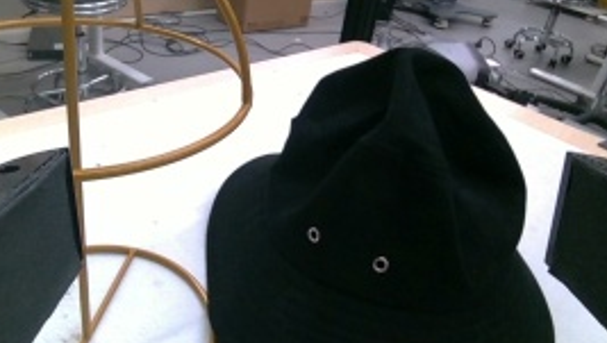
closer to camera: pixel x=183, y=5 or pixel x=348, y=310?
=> pixel x=348, y=310
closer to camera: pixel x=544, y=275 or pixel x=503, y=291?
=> pixel x=503, y=291
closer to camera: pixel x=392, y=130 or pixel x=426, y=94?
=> pixel x=392, y=130
